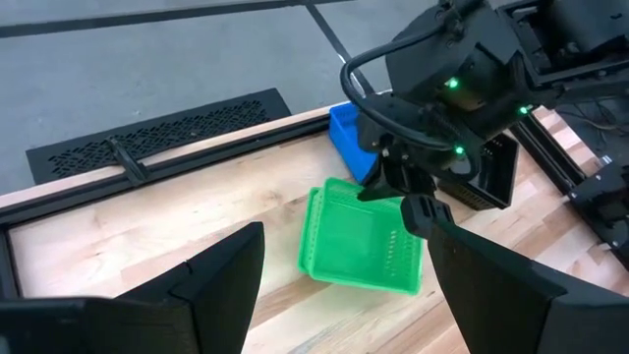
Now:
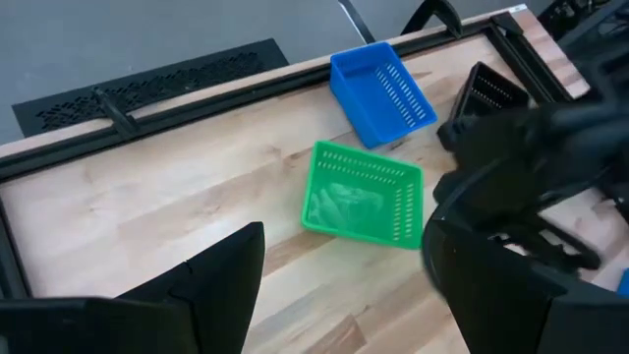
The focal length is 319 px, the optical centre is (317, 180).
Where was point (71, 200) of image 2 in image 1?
[78, 244]
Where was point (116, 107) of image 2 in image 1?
[128, 155]
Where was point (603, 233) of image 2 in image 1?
[603, 277]
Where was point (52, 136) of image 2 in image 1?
[66, 182]
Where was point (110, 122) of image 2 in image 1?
[122, 169]
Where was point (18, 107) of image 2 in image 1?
[31, 152]
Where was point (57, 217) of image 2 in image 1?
[64, 261]
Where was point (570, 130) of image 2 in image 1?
moved
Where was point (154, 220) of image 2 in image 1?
[158, 264]
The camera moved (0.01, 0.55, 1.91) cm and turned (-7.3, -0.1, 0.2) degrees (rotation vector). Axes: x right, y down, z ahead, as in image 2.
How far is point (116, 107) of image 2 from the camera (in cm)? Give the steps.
Same point in image 1: (128, 155)
Lens distortion: small
Corrected for the turn = (128, 155) rotated by (7.3, 0.1, -0.2) degrees = (125, 114)
Shift in x = 125 − 116 = 9 px, too small to triangulate
Estimated depth ≈ 37.9 cm
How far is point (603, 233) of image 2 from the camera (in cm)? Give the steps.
Same point in image 1: (603, 277)
Lens distortion: small
Corrected for the turn = (603, 277) rotated by (7.3, 0.1, -0.2) degrees = (596, 233)
Shift in x = 596 − 603 = -7 px, too small to triangulate
Estimated depth ≈ 57.4 cm
